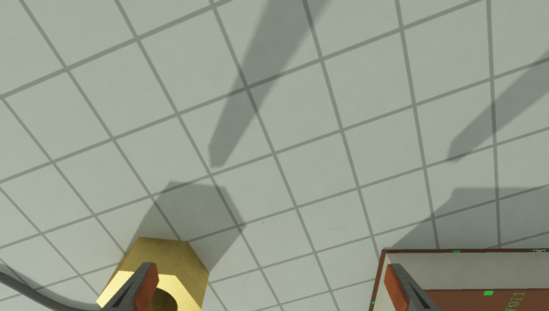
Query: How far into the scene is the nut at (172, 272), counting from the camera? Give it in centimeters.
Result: 12.0 cm
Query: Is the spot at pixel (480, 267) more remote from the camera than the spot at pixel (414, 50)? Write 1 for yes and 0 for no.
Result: 1
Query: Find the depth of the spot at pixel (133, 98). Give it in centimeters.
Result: 10.8 cm
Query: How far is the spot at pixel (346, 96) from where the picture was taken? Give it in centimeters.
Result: 10.9 cm
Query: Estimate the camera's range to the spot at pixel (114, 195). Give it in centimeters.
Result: 12.6 cm
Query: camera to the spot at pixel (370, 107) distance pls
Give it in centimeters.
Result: 11.1 cm
